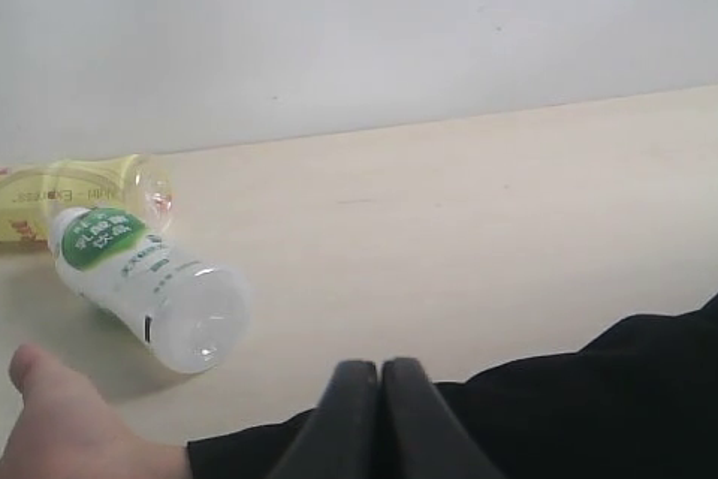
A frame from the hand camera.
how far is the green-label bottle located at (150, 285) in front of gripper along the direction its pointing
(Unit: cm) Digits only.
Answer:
25.3
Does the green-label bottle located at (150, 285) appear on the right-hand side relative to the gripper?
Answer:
No.
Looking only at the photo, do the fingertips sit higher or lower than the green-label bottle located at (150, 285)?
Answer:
Lower.
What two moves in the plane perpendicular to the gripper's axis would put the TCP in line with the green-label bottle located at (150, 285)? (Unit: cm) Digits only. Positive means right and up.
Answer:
[-11.5, -10.0]
